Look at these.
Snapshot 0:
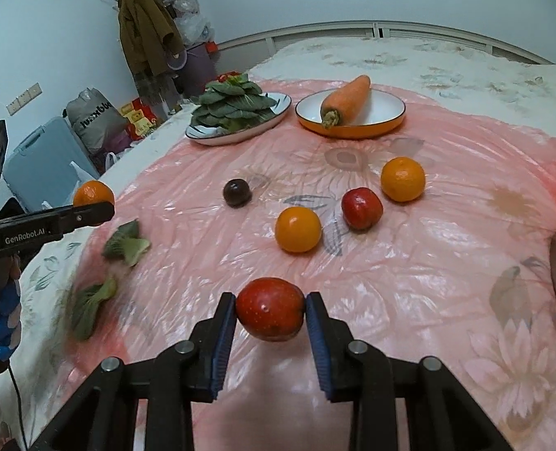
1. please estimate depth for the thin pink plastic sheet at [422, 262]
169 mm
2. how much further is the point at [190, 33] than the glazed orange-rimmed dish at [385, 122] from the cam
1177 mm
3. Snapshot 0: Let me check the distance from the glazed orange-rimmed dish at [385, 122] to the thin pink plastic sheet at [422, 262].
204 mm
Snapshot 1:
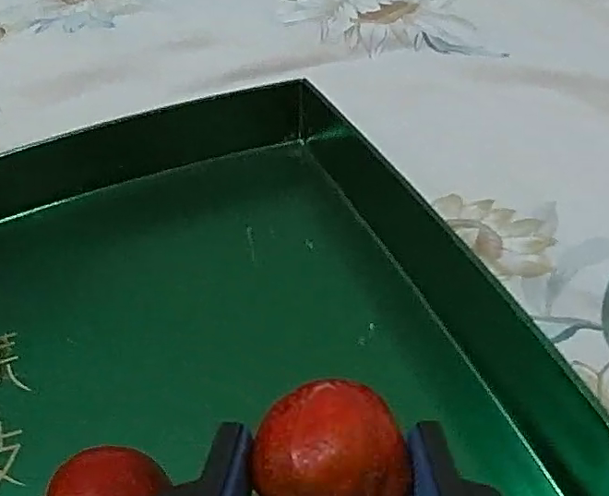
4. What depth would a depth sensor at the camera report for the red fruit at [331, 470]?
99 mm
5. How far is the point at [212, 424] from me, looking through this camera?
154 mm
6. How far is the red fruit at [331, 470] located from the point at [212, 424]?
64 mm
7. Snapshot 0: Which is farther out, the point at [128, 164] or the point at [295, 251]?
the point at [128, 164]
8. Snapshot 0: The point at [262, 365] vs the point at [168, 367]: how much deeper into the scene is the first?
80 mm
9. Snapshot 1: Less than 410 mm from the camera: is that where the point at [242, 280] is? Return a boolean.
true
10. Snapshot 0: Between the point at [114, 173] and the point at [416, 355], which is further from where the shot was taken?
the point at [114, 173]
